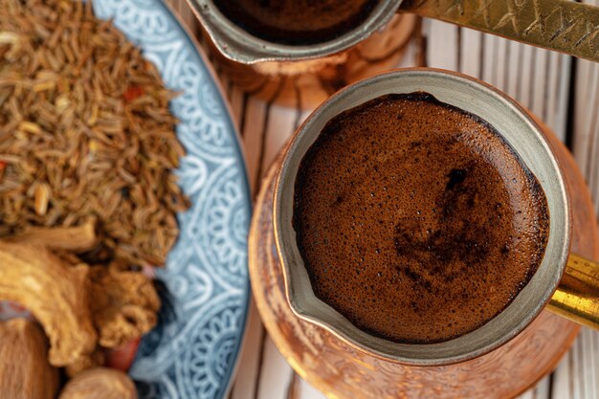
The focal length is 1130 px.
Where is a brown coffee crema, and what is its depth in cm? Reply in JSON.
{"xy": [417, 219], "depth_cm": 26.4}
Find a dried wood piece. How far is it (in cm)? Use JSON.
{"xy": [60, 237], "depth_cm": 32.8}
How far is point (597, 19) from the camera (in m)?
0.27
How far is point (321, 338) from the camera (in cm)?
28.0
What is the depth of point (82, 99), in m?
0.33
